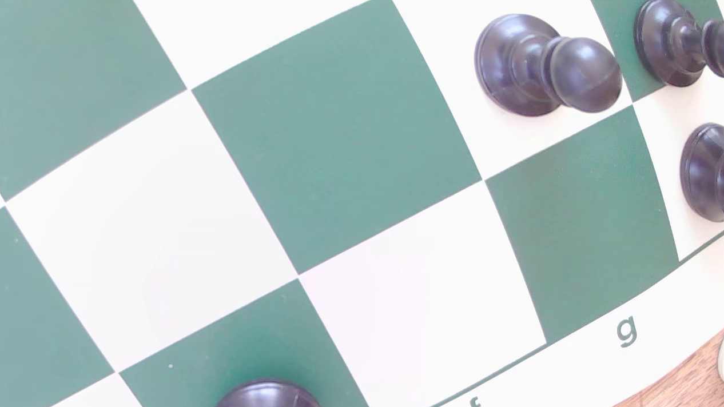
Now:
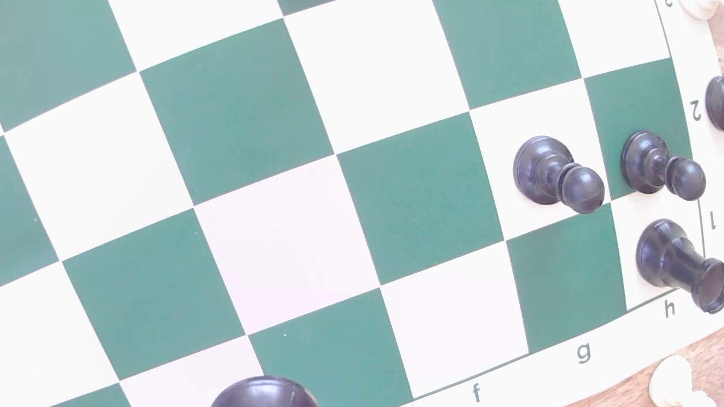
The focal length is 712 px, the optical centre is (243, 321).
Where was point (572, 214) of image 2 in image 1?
[578, 122]
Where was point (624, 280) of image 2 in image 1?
[669, 219]
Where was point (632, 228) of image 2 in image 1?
[668, 141]
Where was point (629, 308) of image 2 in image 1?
[681, 258]
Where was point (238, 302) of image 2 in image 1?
[94, 330]
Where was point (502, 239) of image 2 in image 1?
[478, 179]
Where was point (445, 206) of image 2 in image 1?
[378, 139]
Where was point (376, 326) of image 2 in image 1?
[304, 335]
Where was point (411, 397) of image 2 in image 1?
out of view
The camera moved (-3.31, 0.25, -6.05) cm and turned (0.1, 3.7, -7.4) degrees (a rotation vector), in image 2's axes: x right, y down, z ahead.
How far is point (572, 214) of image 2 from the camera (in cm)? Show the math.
Match in image 1: (578, 122)
Lens distortion: too large to triangulate
Depth ≈ 17.5 cm
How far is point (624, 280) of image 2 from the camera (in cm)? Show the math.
Match in image 1: (669, 219)
Lens distortion: too large to triangulate
Depth ≈ 18.3 cm
